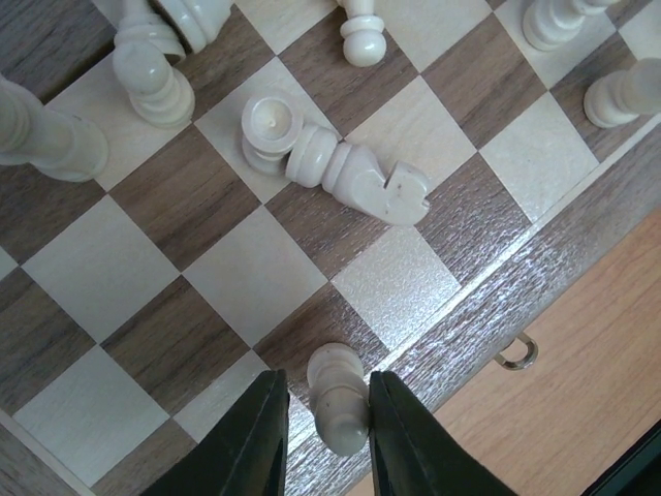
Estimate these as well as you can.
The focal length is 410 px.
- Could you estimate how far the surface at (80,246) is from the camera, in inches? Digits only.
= 4.4
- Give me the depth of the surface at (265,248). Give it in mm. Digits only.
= 118
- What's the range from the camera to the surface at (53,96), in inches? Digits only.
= 4.2
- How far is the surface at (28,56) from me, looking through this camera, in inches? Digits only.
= 4.2
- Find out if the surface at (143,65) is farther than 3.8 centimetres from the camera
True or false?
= True
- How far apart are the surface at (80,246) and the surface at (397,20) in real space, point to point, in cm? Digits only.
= 11.2
